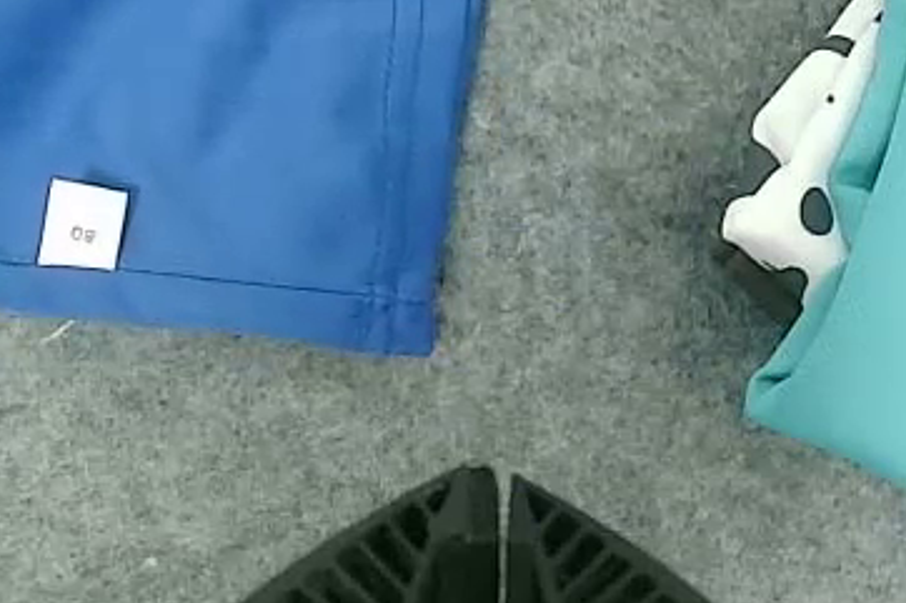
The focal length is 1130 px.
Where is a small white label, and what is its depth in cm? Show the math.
Pixel: (86, 216)
Edges: (77, 266), (90, 187)
Apparent size = sqrt((90 - 77)^2 + (266 - 187)^2) = 80 px
Actual size ≈ 1.6 cm
Distance from the camera = focal length * actual size / apparent size = 1130 * 1.6 / 80 = 22.6 cm
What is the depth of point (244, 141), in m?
0.239
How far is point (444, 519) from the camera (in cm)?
12.5
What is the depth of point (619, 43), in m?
0.268
